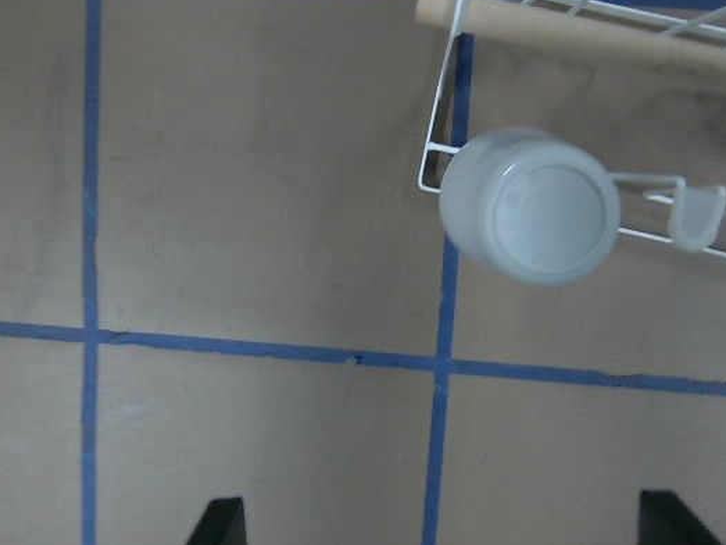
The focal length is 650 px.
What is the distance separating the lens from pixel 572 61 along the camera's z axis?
0.41 m

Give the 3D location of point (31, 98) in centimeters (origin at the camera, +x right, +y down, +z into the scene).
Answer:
(-22.9, -12.0, 45.6)

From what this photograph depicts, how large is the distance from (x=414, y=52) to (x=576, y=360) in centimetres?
23.5

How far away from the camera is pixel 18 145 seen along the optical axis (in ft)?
1.51

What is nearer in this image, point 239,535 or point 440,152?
point 239,535

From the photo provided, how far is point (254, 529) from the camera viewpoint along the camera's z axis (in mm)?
479

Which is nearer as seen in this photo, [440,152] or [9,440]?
[440,152]

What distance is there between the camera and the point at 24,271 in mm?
472

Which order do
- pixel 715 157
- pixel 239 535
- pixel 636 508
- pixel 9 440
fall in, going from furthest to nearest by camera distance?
pixel 9 440 → pixel 636 508 → pixel 715 157 → pixel 239 535

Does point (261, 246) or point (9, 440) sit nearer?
point (261, 246)

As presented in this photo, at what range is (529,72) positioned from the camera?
417mm

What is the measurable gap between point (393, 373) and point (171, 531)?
0.21 m

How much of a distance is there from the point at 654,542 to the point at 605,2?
1.209 ft

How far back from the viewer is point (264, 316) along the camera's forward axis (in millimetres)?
458

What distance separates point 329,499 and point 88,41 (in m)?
0.36

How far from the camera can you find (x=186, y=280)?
0.46 meters

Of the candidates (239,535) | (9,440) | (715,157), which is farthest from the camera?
(9,440)

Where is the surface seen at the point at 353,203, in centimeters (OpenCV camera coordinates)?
(-0.7, -4.7, 44.2)

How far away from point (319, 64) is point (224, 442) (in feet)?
0.90

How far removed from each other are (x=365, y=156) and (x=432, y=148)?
4.5 centimetres

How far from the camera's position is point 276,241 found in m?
0.45

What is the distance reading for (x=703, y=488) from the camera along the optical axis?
0.44m

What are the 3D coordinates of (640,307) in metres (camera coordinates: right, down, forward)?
(0.188, 0.024, 0.430)
